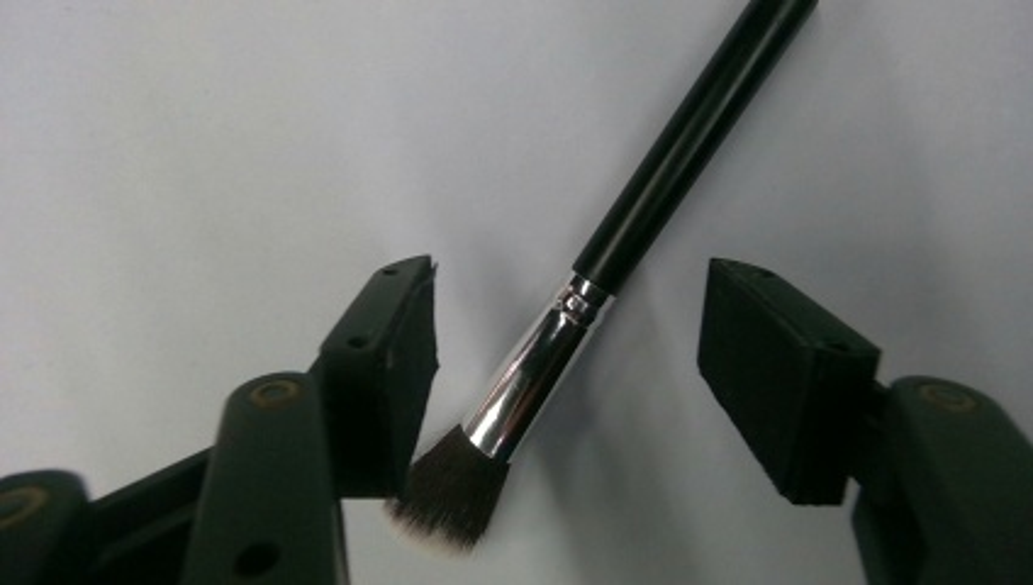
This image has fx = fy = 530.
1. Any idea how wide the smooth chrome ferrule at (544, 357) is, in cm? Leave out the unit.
1.3
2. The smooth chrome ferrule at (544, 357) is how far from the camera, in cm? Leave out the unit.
12.1
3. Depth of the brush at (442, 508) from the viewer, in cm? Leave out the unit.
12.9
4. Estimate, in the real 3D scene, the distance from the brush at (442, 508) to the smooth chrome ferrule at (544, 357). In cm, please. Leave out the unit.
4.6
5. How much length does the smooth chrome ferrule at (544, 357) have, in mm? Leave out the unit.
47
